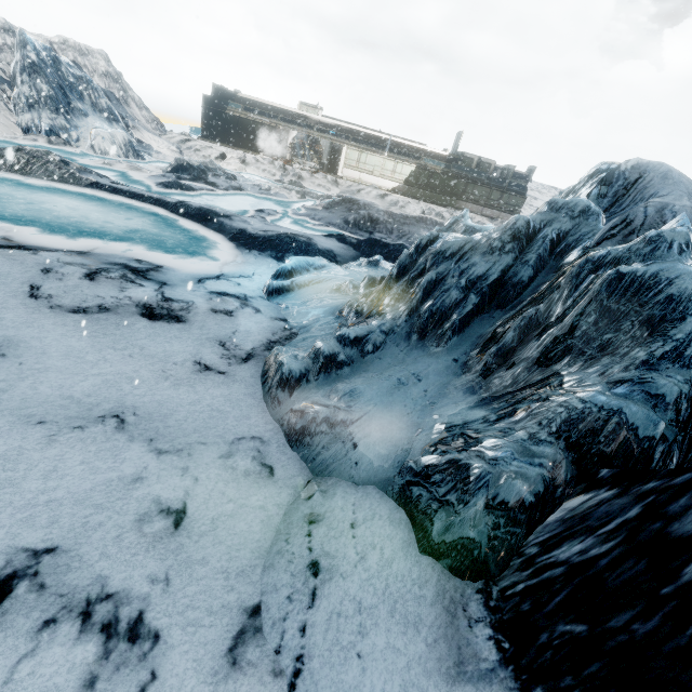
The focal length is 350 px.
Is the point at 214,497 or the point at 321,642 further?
the point at 214,497

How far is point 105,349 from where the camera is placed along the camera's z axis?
630 cm

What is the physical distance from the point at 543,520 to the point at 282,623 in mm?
2683

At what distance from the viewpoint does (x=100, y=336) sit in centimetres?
655

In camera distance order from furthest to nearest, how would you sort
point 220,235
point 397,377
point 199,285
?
1. point 220,235
2. point 199,285
3. point 397,377

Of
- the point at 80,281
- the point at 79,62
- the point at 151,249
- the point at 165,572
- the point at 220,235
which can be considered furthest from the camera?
the point at 79,62

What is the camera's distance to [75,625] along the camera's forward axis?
2.97m

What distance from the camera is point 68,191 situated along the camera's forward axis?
14289mm

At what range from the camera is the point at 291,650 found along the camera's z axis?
3.18 metres

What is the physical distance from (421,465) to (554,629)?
5.80ft

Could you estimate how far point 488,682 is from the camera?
2895 mm

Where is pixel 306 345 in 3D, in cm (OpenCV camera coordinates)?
(-83, -1, 725)

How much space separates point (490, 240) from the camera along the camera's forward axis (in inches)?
230

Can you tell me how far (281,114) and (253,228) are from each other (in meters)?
26.9

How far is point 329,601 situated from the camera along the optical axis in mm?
3459

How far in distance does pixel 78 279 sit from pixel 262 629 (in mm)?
8036

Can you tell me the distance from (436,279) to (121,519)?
18.1 ft

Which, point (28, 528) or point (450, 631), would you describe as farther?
point (28, 528)

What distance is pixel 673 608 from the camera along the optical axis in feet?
7.11

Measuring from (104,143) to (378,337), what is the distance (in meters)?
25.0

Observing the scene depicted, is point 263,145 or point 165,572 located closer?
point 165,572

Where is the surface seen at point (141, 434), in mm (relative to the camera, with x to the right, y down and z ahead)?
(-2919, 1256, 4930)

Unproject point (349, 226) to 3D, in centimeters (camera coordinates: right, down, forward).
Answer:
(22, -680, 1969)
